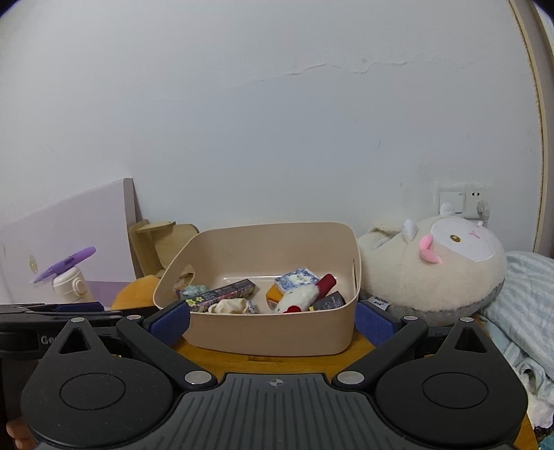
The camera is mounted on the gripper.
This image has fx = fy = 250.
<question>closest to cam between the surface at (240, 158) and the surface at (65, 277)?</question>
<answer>surface at (65, 277)</answer>
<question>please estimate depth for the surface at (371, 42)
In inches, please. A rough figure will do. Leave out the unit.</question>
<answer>17</answer>
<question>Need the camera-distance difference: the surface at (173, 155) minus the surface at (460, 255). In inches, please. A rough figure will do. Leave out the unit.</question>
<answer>12</answer>
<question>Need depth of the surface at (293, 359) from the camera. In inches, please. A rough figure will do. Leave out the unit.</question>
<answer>14</answer>
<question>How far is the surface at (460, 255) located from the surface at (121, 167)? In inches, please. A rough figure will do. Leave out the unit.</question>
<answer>33</answer>
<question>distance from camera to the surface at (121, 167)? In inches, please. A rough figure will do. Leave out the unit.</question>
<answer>26</answer>
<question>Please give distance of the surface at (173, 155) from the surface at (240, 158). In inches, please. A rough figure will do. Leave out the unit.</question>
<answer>7</answer>
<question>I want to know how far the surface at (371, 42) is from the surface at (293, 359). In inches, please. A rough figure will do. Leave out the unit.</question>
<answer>26</answer>
